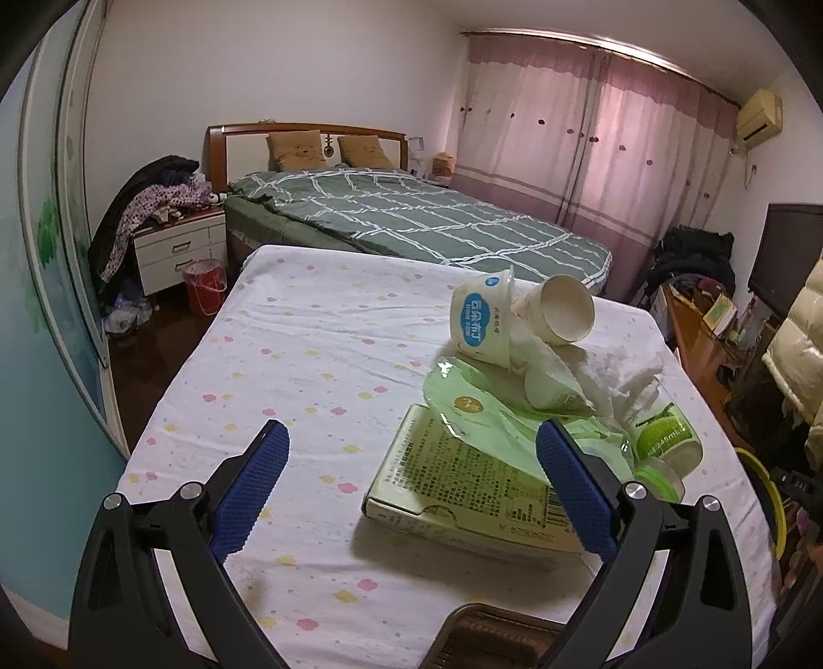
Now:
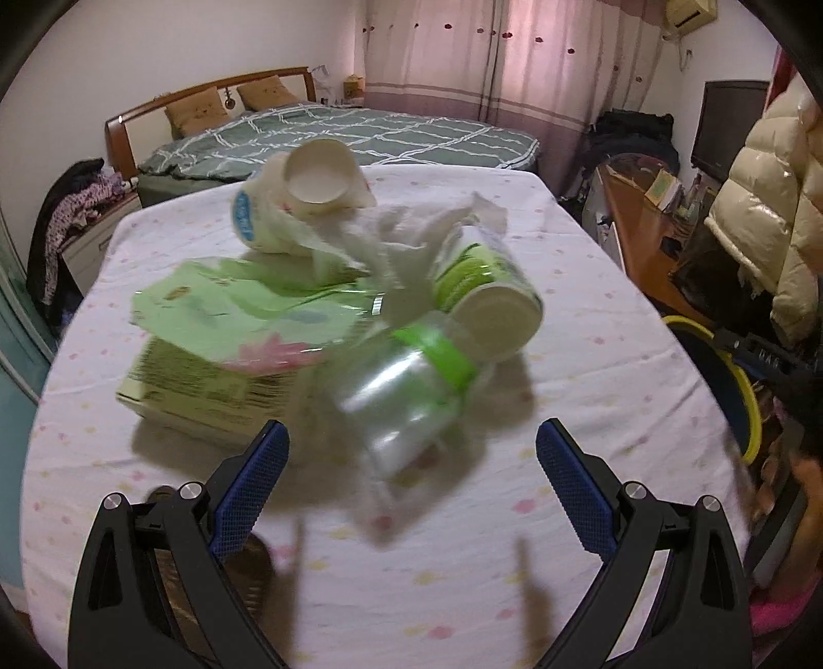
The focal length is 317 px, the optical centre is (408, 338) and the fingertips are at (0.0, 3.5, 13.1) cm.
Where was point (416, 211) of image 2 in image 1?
[616, 358]
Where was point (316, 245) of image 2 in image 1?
[562, 378]
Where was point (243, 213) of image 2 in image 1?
[477, 318]
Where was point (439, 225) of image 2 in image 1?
[639, 378]
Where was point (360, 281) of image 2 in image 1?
[595, 420]
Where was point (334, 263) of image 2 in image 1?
[565, 395]
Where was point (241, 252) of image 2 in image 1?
[437, 345]
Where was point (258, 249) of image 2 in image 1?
[468, 353]
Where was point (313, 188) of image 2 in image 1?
[563, 324]
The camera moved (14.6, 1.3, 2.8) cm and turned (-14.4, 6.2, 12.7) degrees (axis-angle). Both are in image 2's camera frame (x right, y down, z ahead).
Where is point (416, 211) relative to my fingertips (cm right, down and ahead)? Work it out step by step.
Same point in image 1: (616, 358)
Lens distortion: too large to triangulate
Estimated depth ~ 21.1 cm
Right of the camera ~ 0.6 cm
Down from the camera ~ -9.0 cm
From the fingertips = (right, down, depth) - fingertips = (0.6, -9.0, 21.1) - (0.0, 3.5, 13.1) = (0.6, -12.5, 8.0) cm
If I closed now, would that point be between the fingertips? no
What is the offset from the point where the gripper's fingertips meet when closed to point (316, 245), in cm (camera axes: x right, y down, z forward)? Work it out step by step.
Same point in image 1: (562, 378)
Lens distortion: too large to triangulate
Estimated depth ~ 19.1 cm
Right of the camera ~ -5.9 cm
Down from the camera ~ -6.0 cm
From the fingertips = (right, down, depth) - fingertips = (-5.9, -6.0, 19.1) - (0.0, 3.5, 13.1) = (-5.9, -9.5, 6.0) cm
If I closed now, would that point be between the fingertips? no
